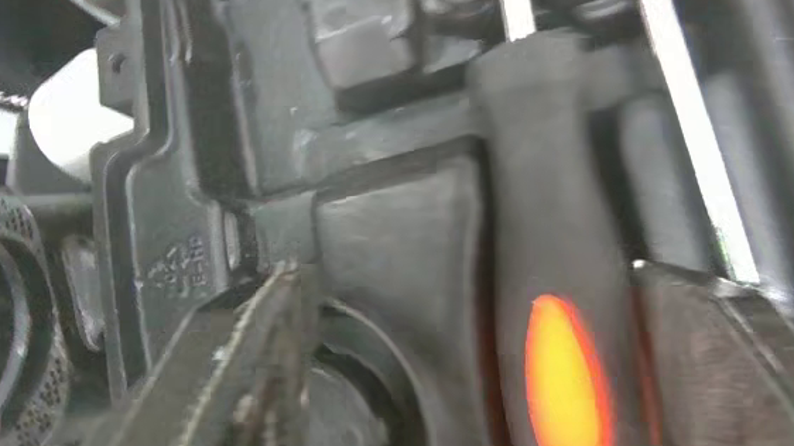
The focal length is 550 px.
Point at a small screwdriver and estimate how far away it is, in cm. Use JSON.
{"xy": [567, 342], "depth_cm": 8.9}
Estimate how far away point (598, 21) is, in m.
0.11
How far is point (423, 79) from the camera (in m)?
0.12
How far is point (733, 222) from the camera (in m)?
0.10
